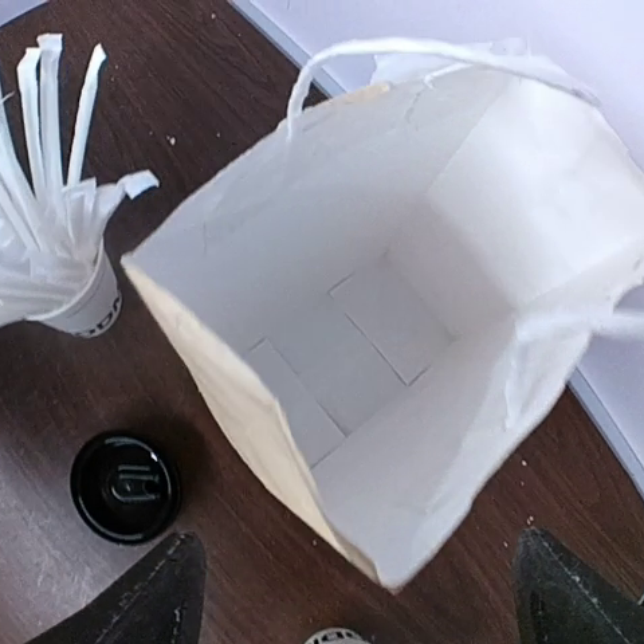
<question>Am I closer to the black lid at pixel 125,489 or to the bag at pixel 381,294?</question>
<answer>black lid</answer>
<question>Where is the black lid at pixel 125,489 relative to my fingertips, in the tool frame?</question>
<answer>left by 17.9 cm; down by 15.9 cm; forward by 16.7 cm</answer>
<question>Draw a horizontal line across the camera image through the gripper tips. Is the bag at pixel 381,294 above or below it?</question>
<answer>above</answer>
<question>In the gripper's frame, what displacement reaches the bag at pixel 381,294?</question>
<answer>right by 2.5 cm; down by 6.1 cm; forward by 33.1 cm</answer>
